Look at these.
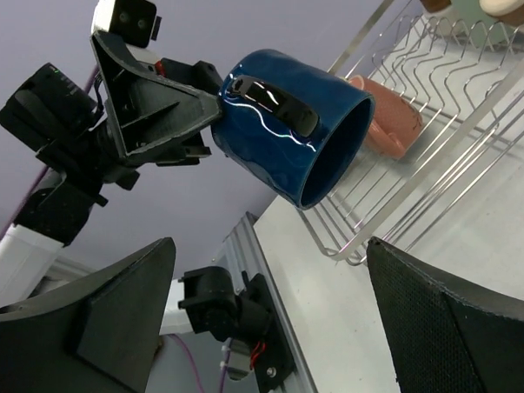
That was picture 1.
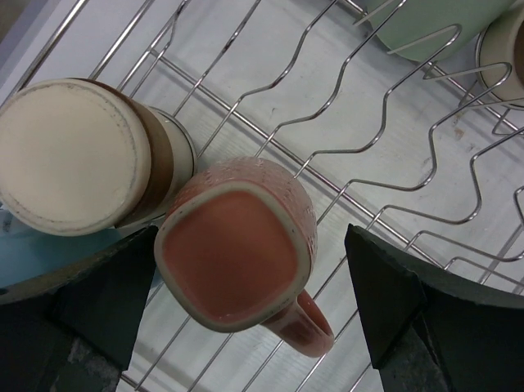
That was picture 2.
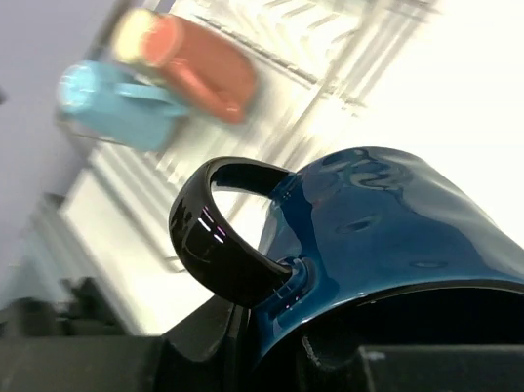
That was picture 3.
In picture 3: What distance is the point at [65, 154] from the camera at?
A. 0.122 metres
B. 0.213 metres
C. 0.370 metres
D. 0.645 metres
D. 0.645 metres

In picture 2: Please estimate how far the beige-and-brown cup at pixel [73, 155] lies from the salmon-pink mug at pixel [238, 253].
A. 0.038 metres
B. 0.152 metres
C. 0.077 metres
C. 0.077 metres

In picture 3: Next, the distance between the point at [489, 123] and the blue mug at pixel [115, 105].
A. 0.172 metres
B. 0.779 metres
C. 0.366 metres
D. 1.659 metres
C. 0.366 metres

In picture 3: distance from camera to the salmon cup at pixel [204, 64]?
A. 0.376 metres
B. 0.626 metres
A. 0.376 metres

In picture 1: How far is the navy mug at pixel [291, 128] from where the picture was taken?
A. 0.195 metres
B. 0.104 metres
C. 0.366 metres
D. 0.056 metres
A. 0.195 metres

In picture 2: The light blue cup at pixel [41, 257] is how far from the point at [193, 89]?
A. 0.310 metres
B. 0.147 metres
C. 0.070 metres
B. 0.147 metres

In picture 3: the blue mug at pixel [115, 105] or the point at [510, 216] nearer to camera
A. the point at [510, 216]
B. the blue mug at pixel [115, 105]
A. the point at [510, 216]

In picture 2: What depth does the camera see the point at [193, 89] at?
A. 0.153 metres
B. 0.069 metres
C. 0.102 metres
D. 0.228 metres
D. 0.228 metres

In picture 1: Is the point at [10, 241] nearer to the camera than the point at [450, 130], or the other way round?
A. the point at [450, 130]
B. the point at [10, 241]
B. the point at [10, 241]

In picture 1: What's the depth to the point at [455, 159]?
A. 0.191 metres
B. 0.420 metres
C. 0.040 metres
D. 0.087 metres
B. 0.420 metres

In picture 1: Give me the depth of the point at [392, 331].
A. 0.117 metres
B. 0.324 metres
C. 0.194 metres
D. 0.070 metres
A. 0.117 metres

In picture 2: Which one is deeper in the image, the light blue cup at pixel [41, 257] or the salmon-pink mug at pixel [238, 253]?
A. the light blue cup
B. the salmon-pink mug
A. the light blue cup

